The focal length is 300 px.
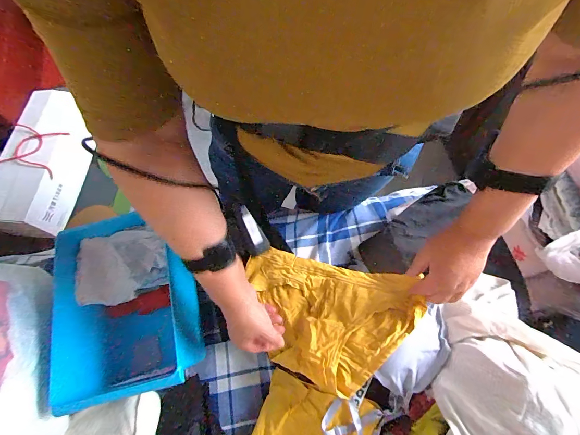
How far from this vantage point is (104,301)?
512mm

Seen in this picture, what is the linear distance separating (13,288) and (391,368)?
1.887 feet

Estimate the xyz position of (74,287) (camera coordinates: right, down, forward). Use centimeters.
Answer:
(-35.3, 11.5, 49.5)

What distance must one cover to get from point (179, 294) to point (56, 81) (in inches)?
62.05

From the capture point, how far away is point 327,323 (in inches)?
18.84

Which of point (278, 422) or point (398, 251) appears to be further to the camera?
point (398, 251)

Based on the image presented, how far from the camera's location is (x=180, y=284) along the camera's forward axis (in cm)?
53.5

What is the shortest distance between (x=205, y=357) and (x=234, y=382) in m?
0.07

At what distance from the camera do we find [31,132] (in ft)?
2.94

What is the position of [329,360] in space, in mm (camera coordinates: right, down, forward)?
(60, 214, 455)

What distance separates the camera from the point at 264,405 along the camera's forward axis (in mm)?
507

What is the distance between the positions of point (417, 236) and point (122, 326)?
0.55 metres

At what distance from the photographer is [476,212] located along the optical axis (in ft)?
1.22

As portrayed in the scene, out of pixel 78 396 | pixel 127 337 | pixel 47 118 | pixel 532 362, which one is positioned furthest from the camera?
pixel 47 118

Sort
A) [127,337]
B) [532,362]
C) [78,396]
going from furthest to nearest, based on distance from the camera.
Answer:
[127,337]
[78,396]
[532,362]

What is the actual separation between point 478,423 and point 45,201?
1.08 meters

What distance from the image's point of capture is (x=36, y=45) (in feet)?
4.58

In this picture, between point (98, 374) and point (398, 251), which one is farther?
point (398, 251)

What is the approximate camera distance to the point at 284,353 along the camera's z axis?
501 millimetres

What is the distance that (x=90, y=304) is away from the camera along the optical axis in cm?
50.4

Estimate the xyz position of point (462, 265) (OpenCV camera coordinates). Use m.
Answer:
(0.222, 0.062, 0.391)

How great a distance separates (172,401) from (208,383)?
0.06 meters
